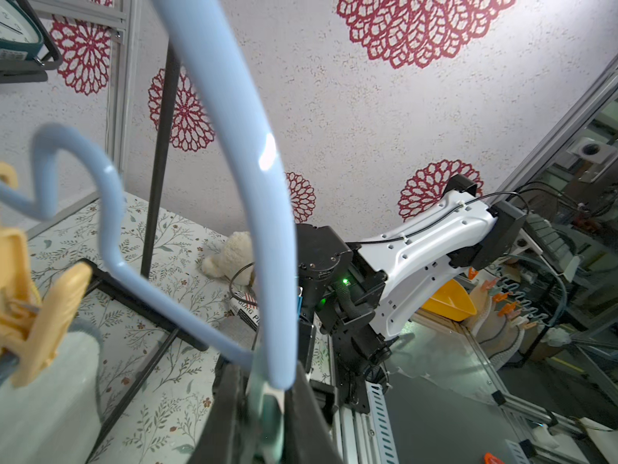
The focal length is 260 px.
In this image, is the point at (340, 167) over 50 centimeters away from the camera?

Yes

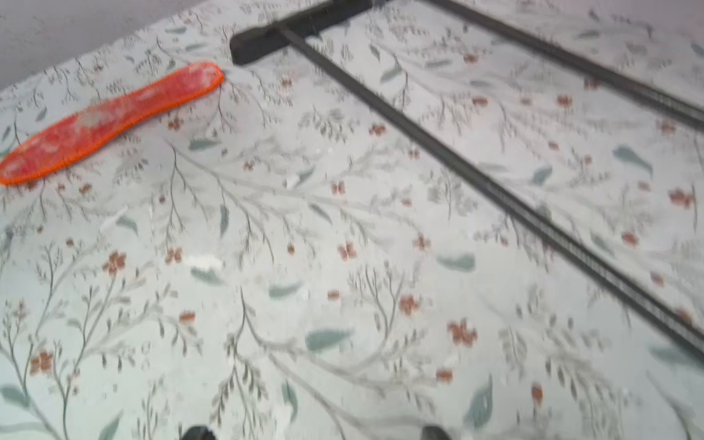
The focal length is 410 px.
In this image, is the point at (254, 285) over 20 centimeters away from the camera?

Yes

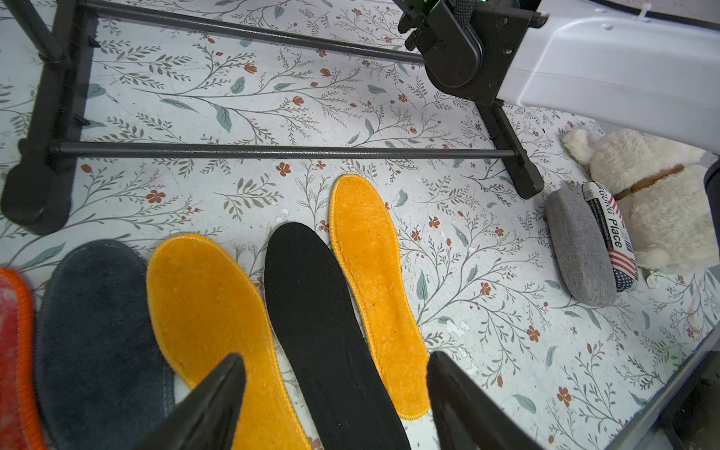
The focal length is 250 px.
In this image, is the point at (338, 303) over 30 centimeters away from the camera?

No

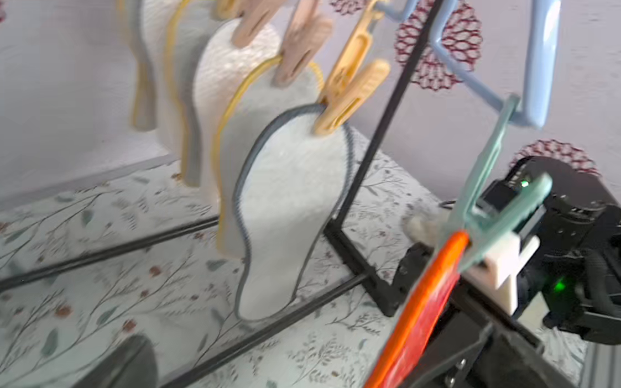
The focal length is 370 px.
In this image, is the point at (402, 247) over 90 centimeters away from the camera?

No

